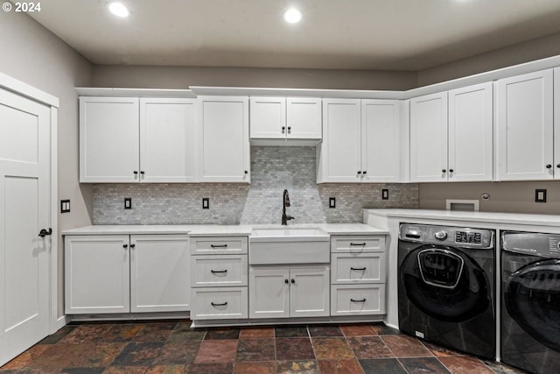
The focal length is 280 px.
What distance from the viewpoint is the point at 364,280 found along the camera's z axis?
2551mm

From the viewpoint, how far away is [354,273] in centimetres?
255

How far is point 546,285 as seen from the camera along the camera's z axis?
1772 millimetres

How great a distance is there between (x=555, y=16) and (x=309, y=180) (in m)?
2.44

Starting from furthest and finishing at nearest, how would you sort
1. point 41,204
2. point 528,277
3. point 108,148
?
point 108,148 > point 41,204 > point 528,277

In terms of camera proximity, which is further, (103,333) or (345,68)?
(345,68)

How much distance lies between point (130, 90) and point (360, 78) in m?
2.45

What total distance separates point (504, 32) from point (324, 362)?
10.2 feet

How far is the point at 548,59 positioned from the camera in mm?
2105

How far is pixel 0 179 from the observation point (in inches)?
77.1

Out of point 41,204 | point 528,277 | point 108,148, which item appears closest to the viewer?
point 528,277

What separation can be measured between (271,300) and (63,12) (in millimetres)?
2880

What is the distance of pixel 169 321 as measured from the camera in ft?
8.59

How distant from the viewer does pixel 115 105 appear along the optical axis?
9.12ft

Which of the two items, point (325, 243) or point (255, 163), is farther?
point (255, 163)

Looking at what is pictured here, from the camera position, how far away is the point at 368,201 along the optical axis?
3191 millimetres

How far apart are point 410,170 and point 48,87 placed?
11.3 ft

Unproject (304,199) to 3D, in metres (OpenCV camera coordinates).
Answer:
(0.27, 0.14, 3.15)

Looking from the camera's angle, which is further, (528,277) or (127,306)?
(127,306)

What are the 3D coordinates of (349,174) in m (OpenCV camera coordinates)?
(0.72, -0.13, 2.87)

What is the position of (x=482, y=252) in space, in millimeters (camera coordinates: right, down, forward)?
(1477, 478, 2031)

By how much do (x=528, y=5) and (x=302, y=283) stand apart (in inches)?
110

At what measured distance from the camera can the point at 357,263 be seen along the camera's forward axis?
2555 millimetres
